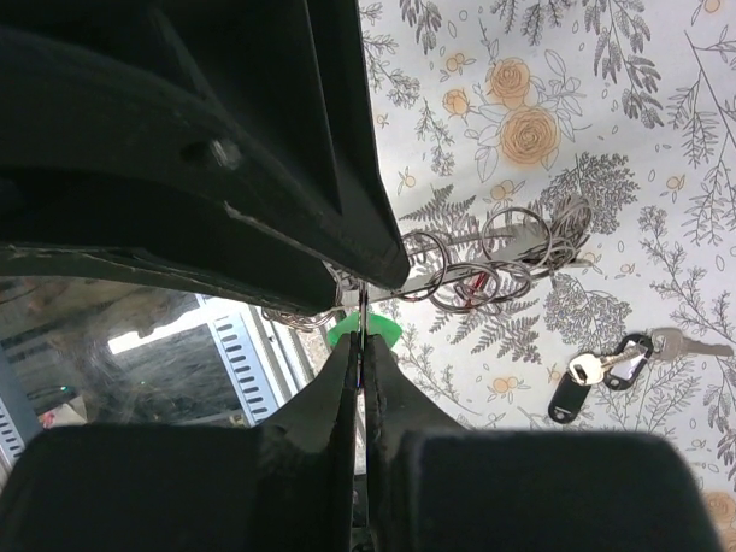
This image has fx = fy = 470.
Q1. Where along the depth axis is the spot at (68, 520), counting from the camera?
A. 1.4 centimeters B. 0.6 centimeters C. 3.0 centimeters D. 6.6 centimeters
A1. C.

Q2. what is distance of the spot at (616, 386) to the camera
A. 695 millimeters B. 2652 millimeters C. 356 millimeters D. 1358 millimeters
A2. C.

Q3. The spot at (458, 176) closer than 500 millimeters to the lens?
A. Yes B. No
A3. A.

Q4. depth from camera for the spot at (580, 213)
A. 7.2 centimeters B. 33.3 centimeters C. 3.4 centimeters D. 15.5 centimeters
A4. B.

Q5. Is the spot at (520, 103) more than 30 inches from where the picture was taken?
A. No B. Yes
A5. A.

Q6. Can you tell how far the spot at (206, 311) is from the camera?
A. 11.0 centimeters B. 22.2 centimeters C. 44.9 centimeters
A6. C.

